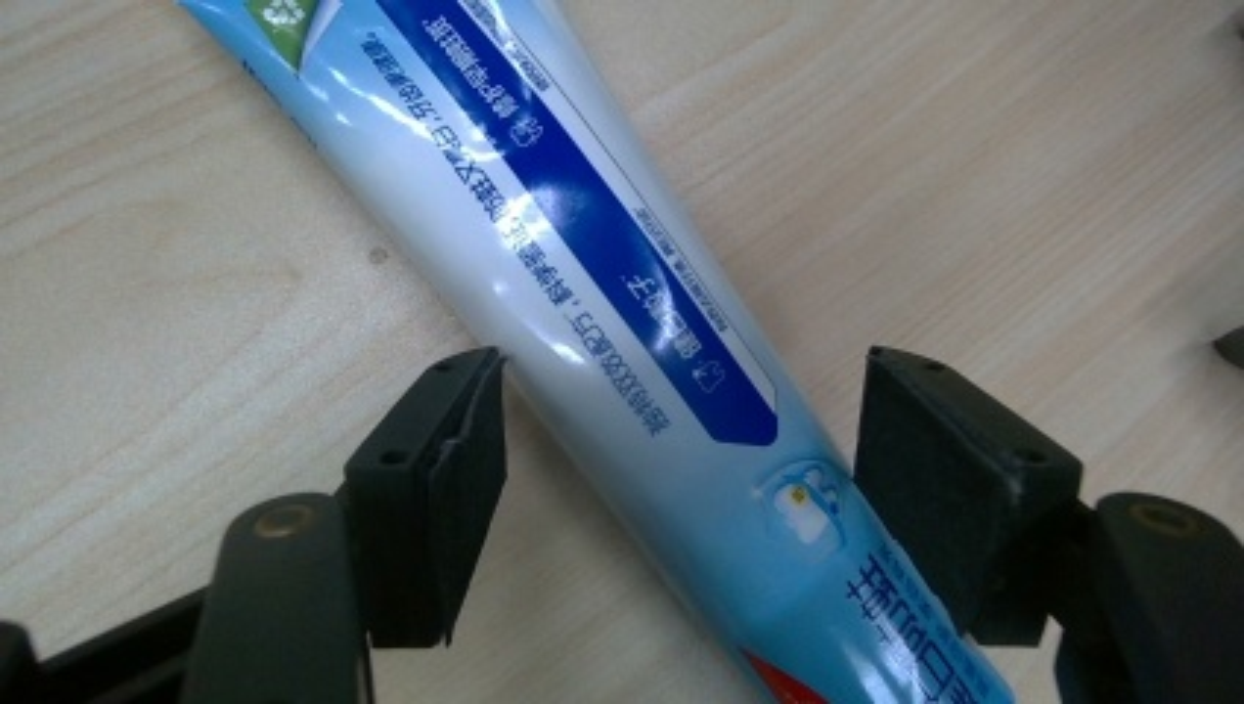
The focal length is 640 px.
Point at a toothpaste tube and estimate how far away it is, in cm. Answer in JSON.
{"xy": [447, 101], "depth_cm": 9.8}
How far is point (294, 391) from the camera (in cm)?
11.5
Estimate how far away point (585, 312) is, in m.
0.097
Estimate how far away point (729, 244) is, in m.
0.133
